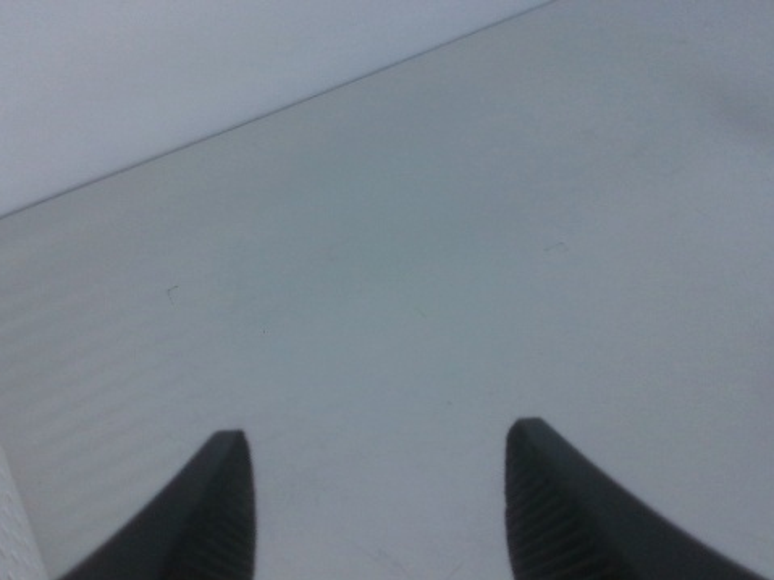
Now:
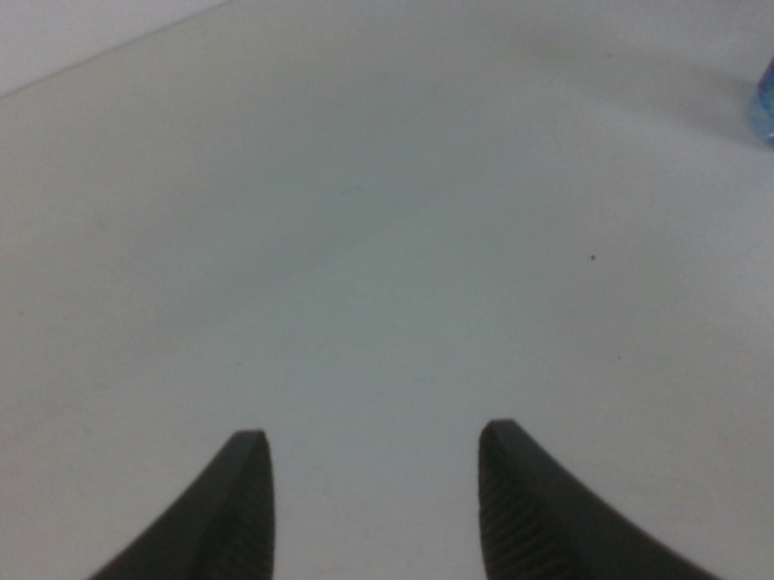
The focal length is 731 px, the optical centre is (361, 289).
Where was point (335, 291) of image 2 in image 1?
[559, 351]
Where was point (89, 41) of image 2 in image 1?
[334, 78]
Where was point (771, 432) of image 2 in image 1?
out of view
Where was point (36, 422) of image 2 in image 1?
[294, 438]
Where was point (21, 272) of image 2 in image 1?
[277, 297]
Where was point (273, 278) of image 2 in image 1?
[501, 331]
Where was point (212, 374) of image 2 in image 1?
[445, 416]
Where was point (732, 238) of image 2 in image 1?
out of view
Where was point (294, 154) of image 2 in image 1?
[522, 209]
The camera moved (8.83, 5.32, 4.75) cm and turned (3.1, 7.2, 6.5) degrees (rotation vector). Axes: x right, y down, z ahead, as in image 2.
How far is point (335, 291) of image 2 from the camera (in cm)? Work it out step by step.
Same point in image 1: (559, 351)
Lens distortion: small
Without the rotation = (559, 351) rotated by (-3.1, -7.2, -6.5) degrees = (472, 372)
Shift in x = 472 - 335 = 137 px
Pixels from centre = 472 - 361 = 111 px
Depth = (focal length * move right - pixels from centre * move ahead) / shift = (731 * 8.83 - 111 * 4.75) / 137 = (6454.73 - 527.25) / 137 = 5927.48 / 137 = 43.3 cm
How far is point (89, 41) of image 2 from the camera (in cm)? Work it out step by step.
Same point in image 1: (334, 78)
Lens distortion: small
Without the rotation = (334, 78) rotated by (-3.1, -7.2, -6.5) degrees = (221, 127)
Shift in x = 221 - 89 = 132 px
Pixels from centre = 221 - 361 = -140 px
Depth = (focal length * move right - pixels from centre * move ahead) / shift = (731 * 8.83 - (-140) * 4.75) / 132 = (6454.73 - (-665)) / 132 = 7119.73 / 132 = 53.9 cm
